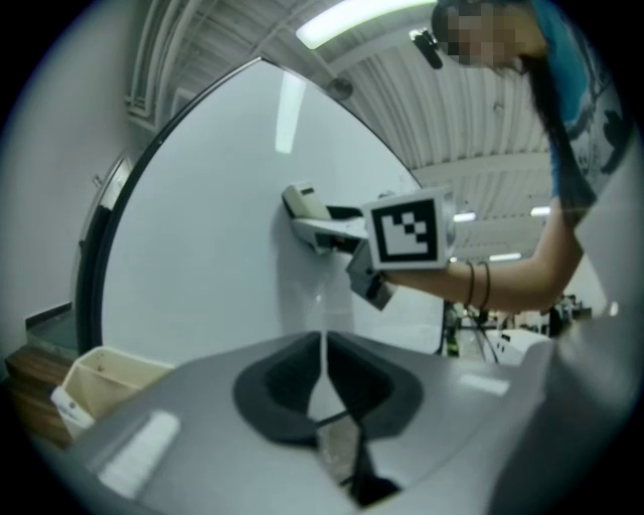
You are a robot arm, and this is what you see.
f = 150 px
measured depth of pixel column 270, row 278: 0.208 m
depth reading for pixel column 362, row 293: 0.204 m
closer one (pixel column 340, row 267, pixel column 203, row 353): Pixel column 203, row 353
depth at pixel column 311, row 299: 0.240 m
